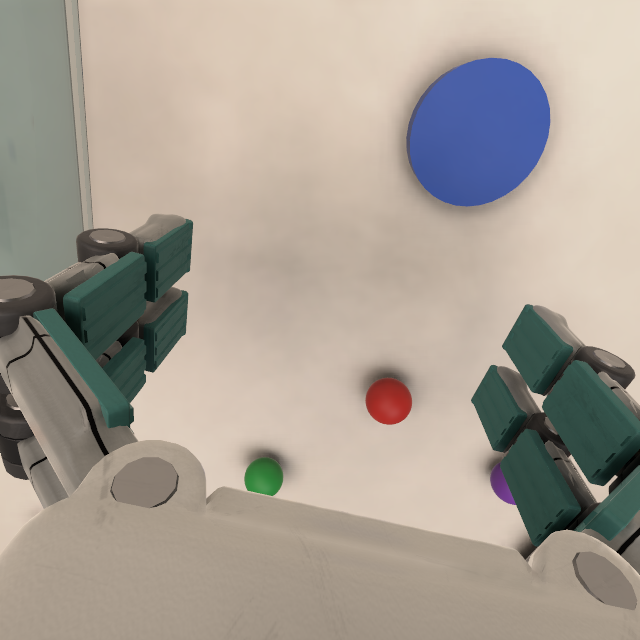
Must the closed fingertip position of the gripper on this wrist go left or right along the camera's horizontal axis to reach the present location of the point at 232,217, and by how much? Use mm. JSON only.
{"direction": "left", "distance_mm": 52}

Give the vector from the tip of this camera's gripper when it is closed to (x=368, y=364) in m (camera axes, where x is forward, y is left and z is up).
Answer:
(0.074, -0.018, -0.026)

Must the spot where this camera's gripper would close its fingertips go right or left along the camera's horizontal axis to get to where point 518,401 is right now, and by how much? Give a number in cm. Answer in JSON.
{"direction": "right", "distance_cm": 5.9}

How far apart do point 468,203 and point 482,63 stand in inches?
1.94

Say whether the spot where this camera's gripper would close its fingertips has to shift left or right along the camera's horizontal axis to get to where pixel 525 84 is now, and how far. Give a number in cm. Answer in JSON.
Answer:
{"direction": "right", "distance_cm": 6.5}

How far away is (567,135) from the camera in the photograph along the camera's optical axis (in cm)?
15.8

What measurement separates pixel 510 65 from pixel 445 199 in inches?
1.94

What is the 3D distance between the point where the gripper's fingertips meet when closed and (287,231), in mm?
62

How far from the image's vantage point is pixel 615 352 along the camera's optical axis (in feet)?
0.68

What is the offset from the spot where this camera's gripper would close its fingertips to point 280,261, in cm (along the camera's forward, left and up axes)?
(4.7, 3.0, 2.9)

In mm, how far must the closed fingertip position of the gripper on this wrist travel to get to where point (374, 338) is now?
69

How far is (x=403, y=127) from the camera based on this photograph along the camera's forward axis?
6.35 inches

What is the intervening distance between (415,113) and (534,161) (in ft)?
0.17

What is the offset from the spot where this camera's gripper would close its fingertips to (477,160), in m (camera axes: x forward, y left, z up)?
(0.006, -0.053, 0.063)

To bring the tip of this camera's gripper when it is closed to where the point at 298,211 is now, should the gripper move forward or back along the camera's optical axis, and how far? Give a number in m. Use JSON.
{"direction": "forward", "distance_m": 0.033}

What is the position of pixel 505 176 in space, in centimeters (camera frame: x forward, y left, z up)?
(15.6, -7.5, 5.8)

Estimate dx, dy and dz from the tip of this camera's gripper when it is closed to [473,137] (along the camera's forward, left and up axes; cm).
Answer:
(0.2, -5.0, 7.0)

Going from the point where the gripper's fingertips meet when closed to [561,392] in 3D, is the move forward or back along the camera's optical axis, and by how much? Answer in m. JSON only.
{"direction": "back", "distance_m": 0.037}

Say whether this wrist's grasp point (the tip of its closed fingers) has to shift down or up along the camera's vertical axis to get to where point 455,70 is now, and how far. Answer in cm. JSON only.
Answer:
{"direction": "up", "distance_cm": 8.9}

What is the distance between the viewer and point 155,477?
0.163ft
